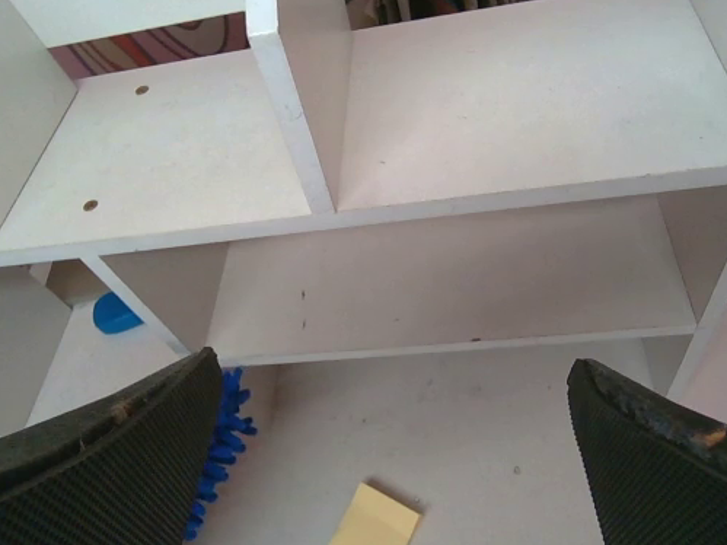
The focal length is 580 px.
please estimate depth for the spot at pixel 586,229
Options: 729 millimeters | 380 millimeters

380 millimeters

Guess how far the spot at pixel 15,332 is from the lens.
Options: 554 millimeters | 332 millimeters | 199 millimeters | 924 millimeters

554 millimeters

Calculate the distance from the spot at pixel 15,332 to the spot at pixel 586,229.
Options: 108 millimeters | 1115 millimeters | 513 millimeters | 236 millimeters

513 millimeters

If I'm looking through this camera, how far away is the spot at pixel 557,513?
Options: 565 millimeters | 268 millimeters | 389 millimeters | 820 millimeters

389 millimeters

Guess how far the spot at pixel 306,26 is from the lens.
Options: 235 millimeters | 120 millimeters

235 millimeters

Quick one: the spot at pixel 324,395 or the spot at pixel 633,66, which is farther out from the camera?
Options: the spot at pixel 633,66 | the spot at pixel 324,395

the spot at pixel 324,395

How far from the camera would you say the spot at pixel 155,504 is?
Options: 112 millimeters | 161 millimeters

112 millimeters

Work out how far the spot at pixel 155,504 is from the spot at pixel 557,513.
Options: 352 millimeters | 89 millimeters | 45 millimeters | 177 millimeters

352 millimeters

